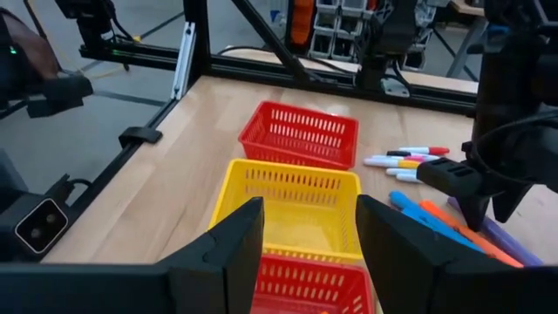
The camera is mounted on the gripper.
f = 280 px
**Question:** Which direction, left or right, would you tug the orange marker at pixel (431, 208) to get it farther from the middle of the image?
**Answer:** Right

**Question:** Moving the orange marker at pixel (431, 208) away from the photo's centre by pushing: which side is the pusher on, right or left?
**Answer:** Left

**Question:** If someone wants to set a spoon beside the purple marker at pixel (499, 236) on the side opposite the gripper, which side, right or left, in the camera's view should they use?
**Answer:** Right

